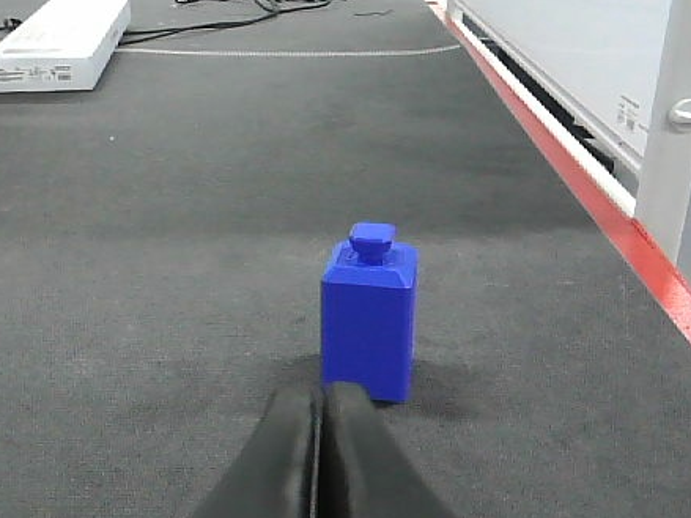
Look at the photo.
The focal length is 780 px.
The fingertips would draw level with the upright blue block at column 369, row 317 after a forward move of 25 cm.
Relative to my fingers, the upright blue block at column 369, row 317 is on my right.
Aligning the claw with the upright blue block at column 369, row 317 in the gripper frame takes 3 cm right and 10 cm down.
